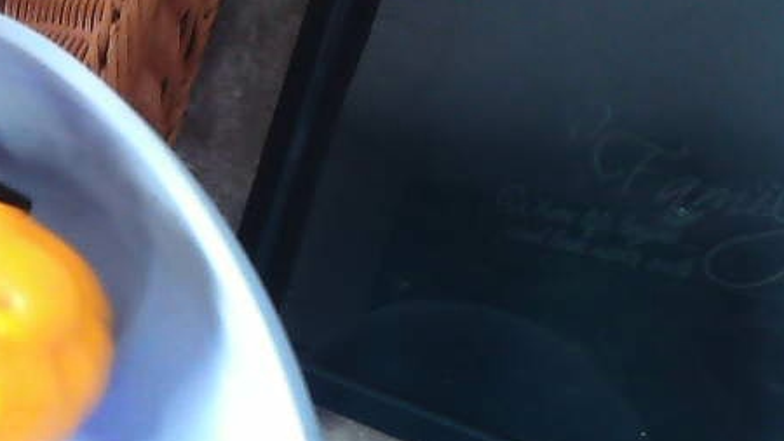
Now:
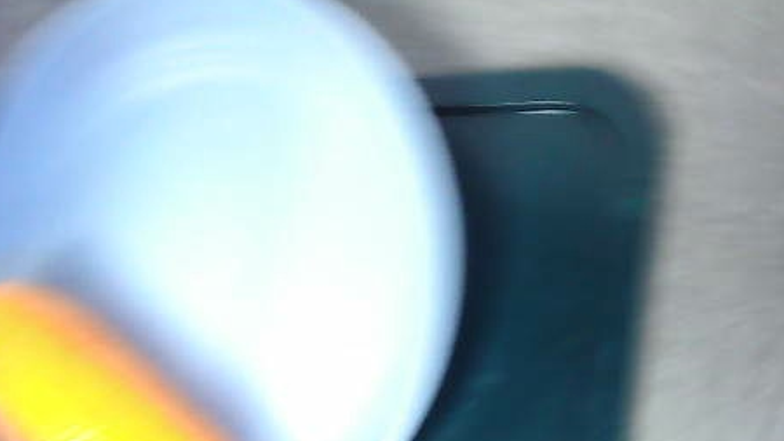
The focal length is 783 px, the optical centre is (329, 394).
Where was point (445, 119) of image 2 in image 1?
out of view
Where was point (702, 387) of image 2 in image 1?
out of view
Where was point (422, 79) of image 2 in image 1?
out of view
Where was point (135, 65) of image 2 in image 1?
out of view
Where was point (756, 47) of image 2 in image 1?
out of view
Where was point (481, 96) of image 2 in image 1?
out of view
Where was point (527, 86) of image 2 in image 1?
out of view
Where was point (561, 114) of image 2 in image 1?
out of view
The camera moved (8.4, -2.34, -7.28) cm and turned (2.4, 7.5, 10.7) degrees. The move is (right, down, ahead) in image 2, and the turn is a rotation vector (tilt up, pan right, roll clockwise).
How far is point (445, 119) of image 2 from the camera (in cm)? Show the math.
In image 1: out of view, so can't triangulate
Estimated depth ≈ 25.0 cm
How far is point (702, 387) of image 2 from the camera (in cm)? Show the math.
In image 1: out of view, so can't triangulate
Estimated depth ≈ 21.9 cm
